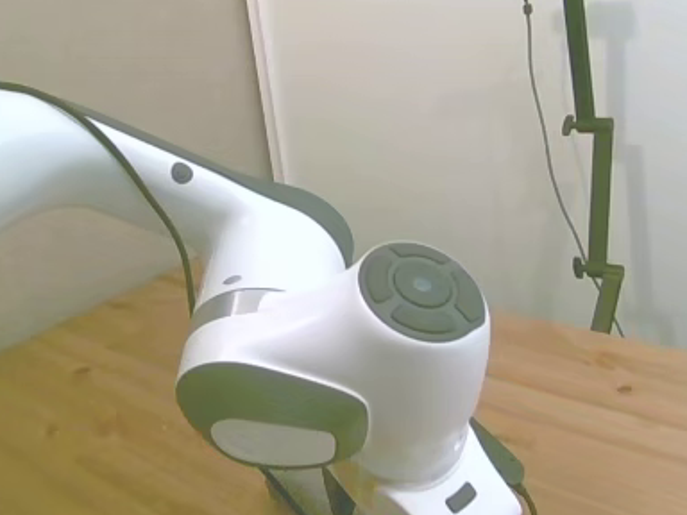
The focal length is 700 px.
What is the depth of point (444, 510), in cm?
42.9
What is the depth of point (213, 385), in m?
0.378
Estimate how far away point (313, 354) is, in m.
0.374
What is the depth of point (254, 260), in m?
0.430
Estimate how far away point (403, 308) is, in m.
0.360
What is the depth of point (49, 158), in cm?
37.8
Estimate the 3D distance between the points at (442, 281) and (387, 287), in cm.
3.3
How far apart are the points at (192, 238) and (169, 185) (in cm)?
5.2
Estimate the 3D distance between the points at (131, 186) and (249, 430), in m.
0.162
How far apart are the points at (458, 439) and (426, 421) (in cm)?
5.7
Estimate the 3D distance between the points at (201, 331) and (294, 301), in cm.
5.9
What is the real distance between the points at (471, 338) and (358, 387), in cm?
6.6
